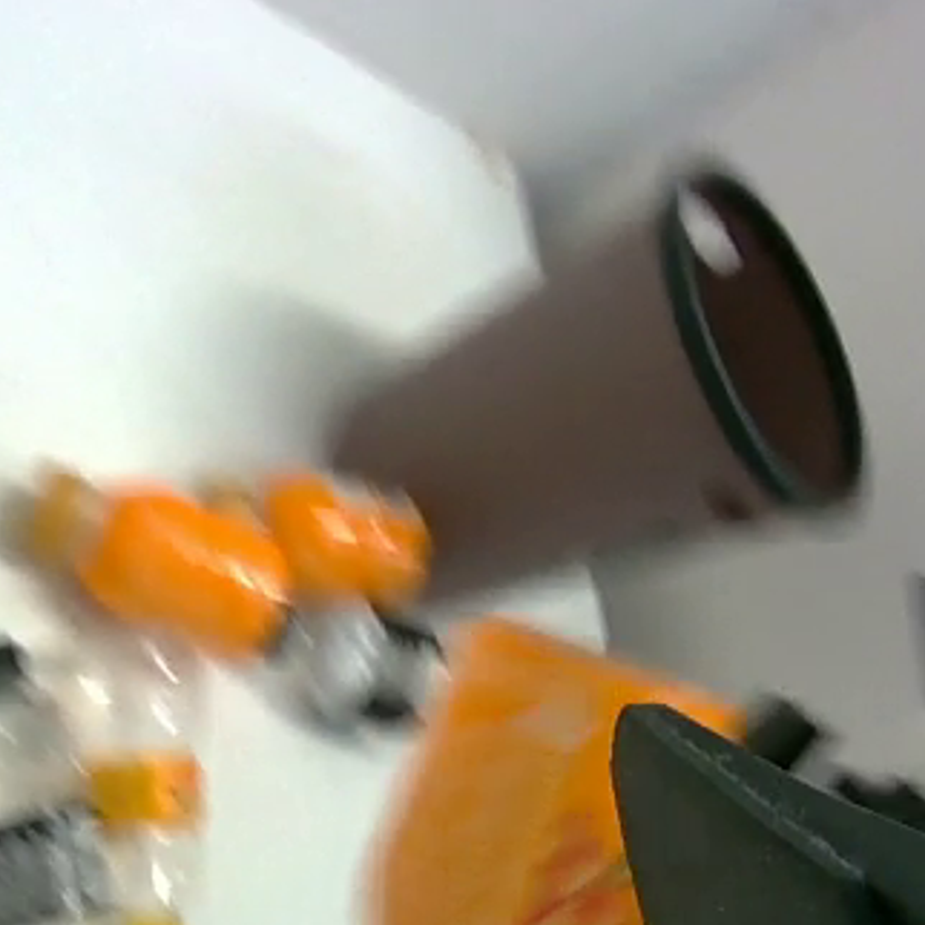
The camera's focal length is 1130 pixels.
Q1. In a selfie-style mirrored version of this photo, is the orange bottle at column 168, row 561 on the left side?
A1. no

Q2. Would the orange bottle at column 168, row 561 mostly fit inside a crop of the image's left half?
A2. yes

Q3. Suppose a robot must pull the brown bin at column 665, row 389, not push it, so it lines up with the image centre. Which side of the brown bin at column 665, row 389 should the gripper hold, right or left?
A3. left

